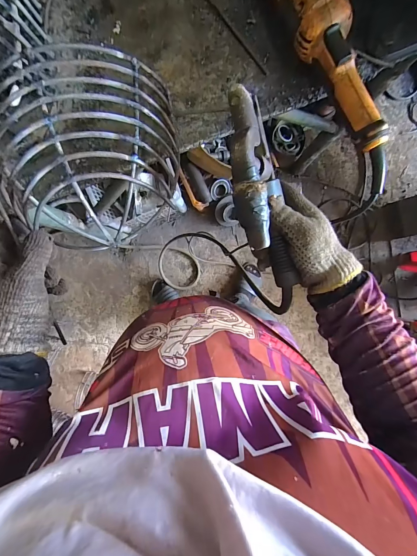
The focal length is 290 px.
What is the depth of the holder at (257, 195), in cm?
32.9
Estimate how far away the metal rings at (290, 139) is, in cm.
114.5
